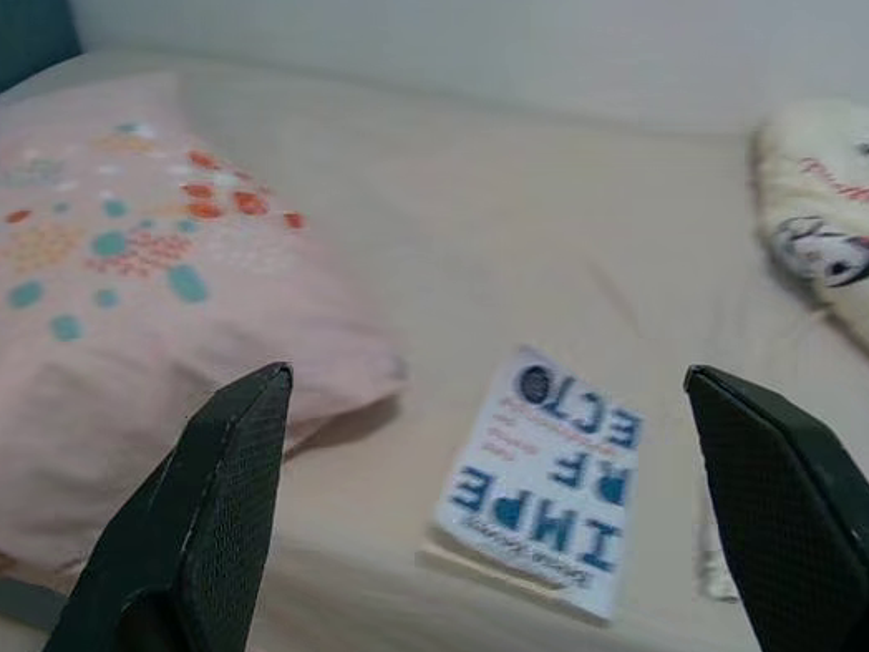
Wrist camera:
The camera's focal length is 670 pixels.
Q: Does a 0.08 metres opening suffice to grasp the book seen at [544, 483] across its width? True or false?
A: False.
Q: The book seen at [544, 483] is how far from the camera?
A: Roughly 55.0 centimetres.
